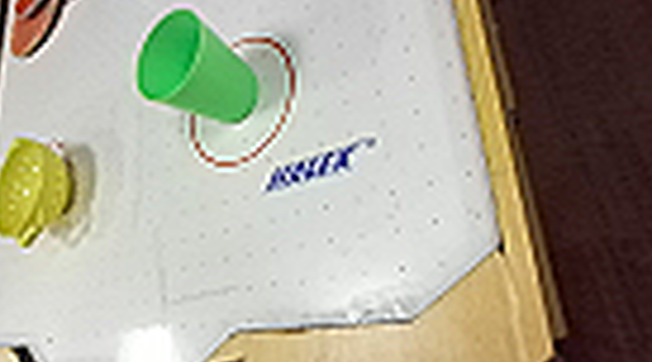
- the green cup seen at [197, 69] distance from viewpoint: 12 inches
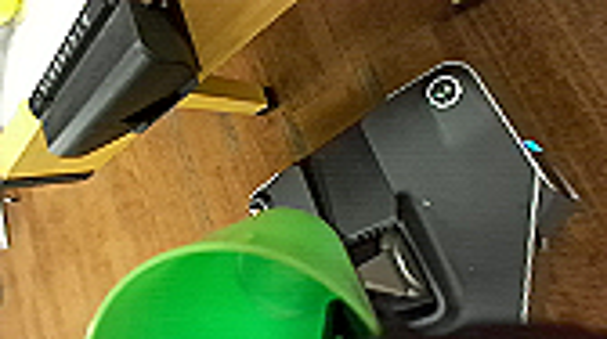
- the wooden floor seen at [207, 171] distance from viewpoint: 57 inches
